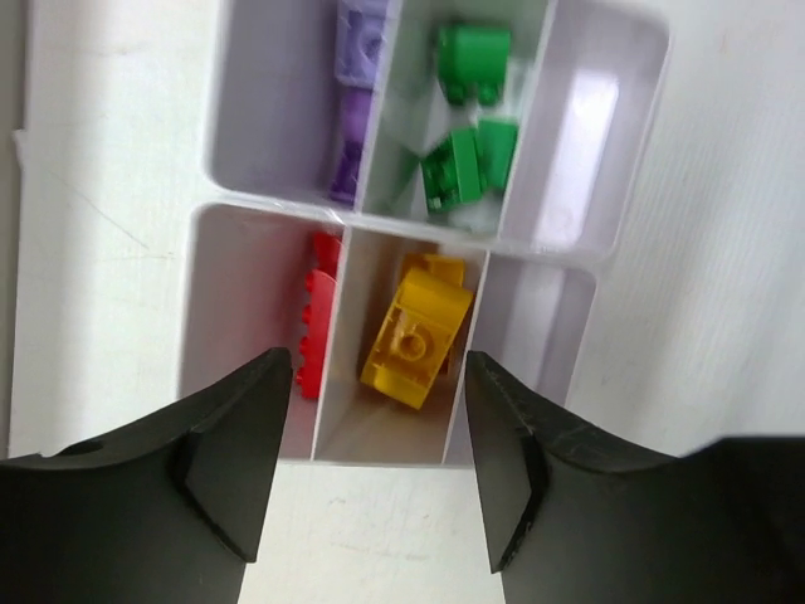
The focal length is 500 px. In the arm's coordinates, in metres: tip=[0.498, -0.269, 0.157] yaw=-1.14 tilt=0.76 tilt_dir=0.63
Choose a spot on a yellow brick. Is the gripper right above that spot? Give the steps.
Yellow brick: pixel (415, 337)
Where the gripper would land: (414, 319)
Error right in the picture ≈ 0.001 m
Error up in the picture ≈ -0.008 m
Picture right, in the arm's axes = (cos(yaw), sin(yaw)) = (cos(-1.14), sin(-1.14)) = (0.418, -0.909)
Picture up, in the arm's axes = (-sin(yaw), cos(yaw)) = (0.909, 0.418)
Move = error right × picture right + error up × picture up = 0.001 × (0.418, -0.909) + (-0.008) × (0.909, 0.418) = (-0.007, -0.004) m
New position = tip + move = (0.498, -0.269) + (-0.007, -0.004) = (0.491, -0.273) m
Distance to move = √((-0.007)² + (-0.004)²) = 0.008 m
Lined up (within 0.02 m)? 0.008 < 0.02, so yes
